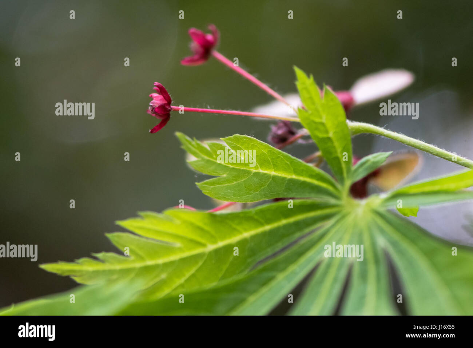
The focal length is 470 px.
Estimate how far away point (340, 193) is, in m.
0.094
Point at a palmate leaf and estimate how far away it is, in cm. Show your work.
Pixel: (195, 245)
Endpoints: (46, 269), (339, 209)
Apparent size = sqrt((339 - 46)^2 + (269 - 209)^2) = 299 px
Actual size: about 5.7 cm
Distance = focal length * actual size / apparent size = 470 * 5.7 / 299 = 9.0 cm
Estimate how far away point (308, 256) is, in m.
0.088
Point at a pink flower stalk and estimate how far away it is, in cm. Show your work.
Pixel: (166, 108)
Endpoints: (149, 106), (298, 119)
Apparent size = sqrt((298 - 149)^2 + (119 - 106)^2) = 150 px
Actual size: about 3.3 cm
Distance = focal length * actual size / apparent size = 470 * 3.3 / 150 = 10.3 cm
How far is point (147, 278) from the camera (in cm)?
8.8
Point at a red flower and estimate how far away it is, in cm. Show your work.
Pixel: (160, 106)
Endpoints: (159, 130), (160, 83)
Apparent size = sqrt((160 - 159)^2 + (130 - 83)^2) = 47 px
Actual size: about 1.0 cm
Distance = focal length * actual size / apparent size = 470 * 1.0 / 47 = 10.0 cm
